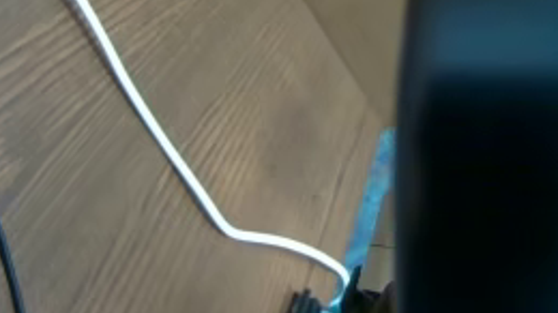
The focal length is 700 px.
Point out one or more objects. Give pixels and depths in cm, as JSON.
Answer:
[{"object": "phone", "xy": [486, 112], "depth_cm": 4.9}]

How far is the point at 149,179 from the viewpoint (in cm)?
66.2

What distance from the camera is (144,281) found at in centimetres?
62.4

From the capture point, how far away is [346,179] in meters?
0.948

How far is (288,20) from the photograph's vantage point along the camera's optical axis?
953mm

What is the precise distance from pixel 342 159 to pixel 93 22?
0.407 m

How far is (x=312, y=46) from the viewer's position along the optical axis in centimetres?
98.5

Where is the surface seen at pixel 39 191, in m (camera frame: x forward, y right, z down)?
(0.570, -0.171, 0.023)

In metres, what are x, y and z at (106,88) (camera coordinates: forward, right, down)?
(0.655, -0.147, -0.061)

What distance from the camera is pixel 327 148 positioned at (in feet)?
3.051

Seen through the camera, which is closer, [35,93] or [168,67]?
[35,93]

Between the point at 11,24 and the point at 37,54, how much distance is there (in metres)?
0.030

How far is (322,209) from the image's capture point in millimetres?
875

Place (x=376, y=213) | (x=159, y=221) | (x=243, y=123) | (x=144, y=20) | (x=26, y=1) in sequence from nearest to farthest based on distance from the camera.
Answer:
1. (x=26, y=1)
2. (x=159, y=221)
3. (x=144, y=20)
4. (x=243, y=123)
5. (x=376, y=213)

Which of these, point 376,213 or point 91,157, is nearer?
point 91,157

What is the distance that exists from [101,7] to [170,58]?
0.087 m

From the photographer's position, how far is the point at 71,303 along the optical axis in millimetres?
564
